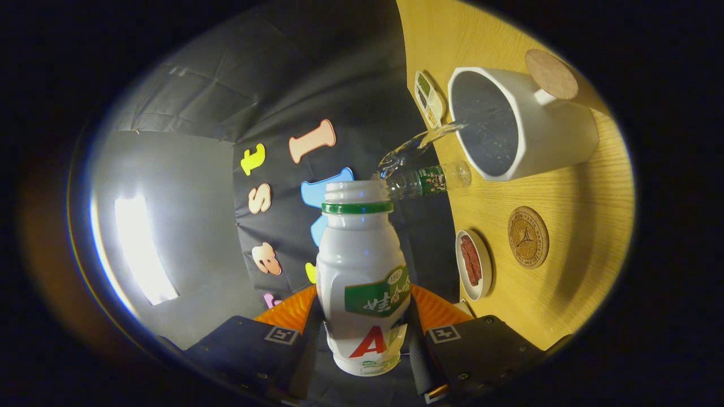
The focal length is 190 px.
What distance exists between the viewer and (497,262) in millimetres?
260

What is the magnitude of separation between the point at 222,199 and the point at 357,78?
127.4cm

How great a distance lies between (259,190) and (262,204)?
0.333 ft

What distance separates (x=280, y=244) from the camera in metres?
0.976

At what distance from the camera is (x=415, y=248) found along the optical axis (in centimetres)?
74.8

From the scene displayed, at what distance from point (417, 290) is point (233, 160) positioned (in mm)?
1465

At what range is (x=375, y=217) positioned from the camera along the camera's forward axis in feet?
0.292

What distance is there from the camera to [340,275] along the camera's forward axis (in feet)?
0.271

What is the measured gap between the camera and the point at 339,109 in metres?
0.799

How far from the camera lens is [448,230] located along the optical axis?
2.322ft

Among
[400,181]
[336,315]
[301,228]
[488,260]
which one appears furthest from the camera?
[301,228]

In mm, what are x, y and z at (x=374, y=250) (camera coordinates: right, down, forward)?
(4, 22, 86)

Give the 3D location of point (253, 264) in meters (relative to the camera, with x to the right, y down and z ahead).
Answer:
(-0.793, 0.434, 1.071)

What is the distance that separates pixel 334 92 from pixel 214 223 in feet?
4.161

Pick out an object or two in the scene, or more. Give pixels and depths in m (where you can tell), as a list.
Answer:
- round brown coaster [528,236]
- small divided dish [429,97]: 0.387 m
- wooden table [582,226]
- green label [432,180]: 0.344 m
- white plastic bottle [362,265]: 0.083 m
- white cup [526,127]

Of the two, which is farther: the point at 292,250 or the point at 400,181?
the point at 292,250

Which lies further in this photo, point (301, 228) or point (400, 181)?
point (301, 228)

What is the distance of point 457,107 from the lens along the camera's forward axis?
4.70 inches
